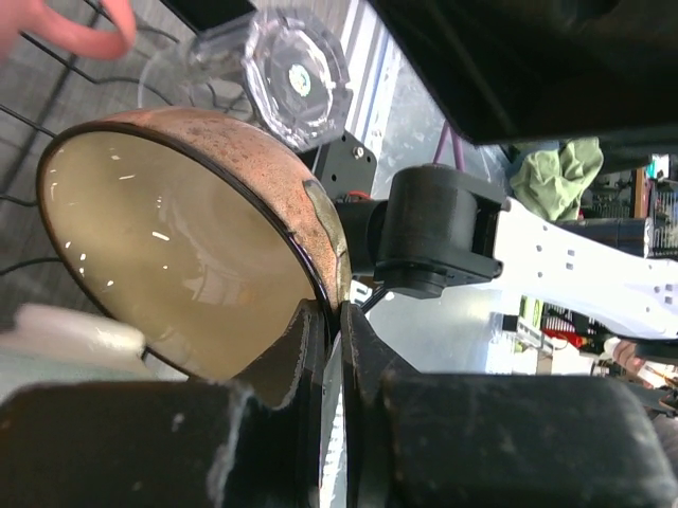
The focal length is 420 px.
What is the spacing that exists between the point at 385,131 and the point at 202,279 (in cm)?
29.8

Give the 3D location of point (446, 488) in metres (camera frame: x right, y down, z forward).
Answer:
(0.007, 0.016, 0.029)

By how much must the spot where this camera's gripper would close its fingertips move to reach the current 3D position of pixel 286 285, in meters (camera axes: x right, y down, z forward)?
(-0.022, -0.005, 0.049)

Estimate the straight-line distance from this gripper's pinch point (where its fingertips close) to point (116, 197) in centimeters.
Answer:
10.5

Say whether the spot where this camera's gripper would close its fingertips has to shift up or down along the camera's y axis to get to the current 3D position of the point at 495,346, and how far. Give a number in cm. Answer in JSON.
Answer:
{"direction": "down", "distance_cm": 13.3}

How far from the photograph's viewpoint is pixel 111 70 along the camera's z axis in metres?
0.233

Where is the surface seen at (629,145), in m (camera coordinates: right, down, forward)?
(0.058, -0.022, 0.082)

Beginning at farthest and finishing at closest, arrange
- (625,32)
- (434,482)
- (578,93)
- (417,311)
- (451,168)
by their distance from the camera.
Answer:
(417,311)
(451,168)
(578,93)
(625,32)
(434,482)

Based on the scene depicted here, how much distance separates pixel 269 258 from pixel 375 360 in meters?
0.120

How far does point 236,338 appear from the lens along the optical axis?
0.669 feet

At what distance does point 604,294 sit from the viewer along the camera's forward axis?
0.310 metres

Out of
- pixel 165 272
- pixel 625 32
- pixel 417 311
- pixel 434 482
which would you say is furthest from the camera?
pixel 417 311

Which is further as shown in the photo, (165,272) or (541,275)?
(541,275)

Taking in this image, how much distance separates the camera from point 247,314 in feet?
0.673

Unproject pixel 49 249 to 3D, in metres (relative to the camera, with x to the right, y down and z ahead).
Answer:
(-0.150, -0.004, 0.212)

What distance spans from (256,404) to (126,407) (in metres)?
0.011

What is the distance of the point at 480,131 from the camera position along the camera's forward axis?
12.2 cm

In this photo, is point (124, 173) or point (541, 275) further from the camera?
point (541, 275)

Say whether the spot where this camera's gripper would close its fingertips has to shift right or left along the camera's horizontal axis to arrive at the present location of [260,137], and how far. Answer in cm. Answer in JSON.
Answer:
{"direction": "left", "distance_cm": 2.3}

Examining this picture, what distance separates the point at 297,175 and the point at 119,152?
0.072 meters

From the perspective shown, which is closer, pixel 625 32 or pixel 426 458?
pixel 426 458

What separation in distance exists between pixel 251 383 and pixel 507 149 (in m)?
0.739

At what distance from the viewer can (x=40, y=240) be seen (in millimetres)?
209

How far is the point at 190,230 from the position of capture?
197 millimetres

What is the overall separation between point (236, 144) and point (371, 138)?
0.312 metres

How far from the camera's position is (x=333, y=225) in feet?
0.487

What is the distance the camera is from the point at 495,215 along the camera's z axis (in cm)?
28.1
